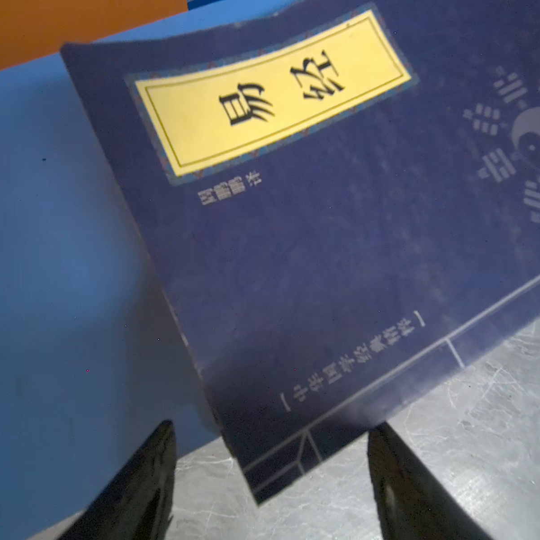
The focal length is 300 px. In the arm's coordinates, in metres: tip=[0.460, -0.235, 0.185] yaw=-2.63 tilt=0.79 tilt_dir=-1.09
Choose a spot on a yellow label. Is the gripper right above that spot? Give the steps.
Yellow label: pixel (222, 111)
Spot straight below the gripper: (270, 439)
Error right in the picture ≈ -0.016 m
Error up in the picture ≈ 0.098 m
Picture right, in the arm's axes = (cos(yaw), sin(yaw)) = (cos(-2.63), sin(-2.63)) = (-0.872, -0.490)
Picture up, in the arm's axes = (-sin(yaw), cos(yaw)) = (0.490, -0.872)
Move = error right · picture right + error up · picture up = -0.016 · (-0.872, -0.490) + 0.098 · (0.490, -0.872) = (0.062, -0.078) m
Goal = tip + move = (0.460, -0.235) + (0.062, -0.078) = (0.522, -0.313) m
Length of the move = √(0.062² + (-0.078)²) = 0.100 m
Lined up (within 0.02 m)? 0.100 ≥ 0.02, so no
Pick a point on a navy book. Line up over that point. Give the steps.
Navy book: pixel (387, 171)
Spot straight below the gripper: (270, 439)
Error right in the picture ≈ 0.041 m
Error up in the picture ≈ 0.079 m
Picture right, in the arm's axes = (cos(yaw), sin(yaw)) = (cos(-2.63), sin(-2.63)) = (-0.872, -0.490)
Picture up, in the arm's axes = (-sin(yaw), cos(yaw)) = (0.490, -0.872)
Move = error right · picture right + error up · picture up = 0.041 · (-0.872, -0.490) + 0.079 · (0.490, -0.872) = (0.003, -0.089) m
Goal = tip + move = (0.460, -0.235) + (0.003, -0.089) = (0.463, -0.324) m
Length of the move = √(0.003² + (-0.089)²) = 0.089 m
Lined up already (within 0.02 m)? 0.089 ≥ 0.02, so no
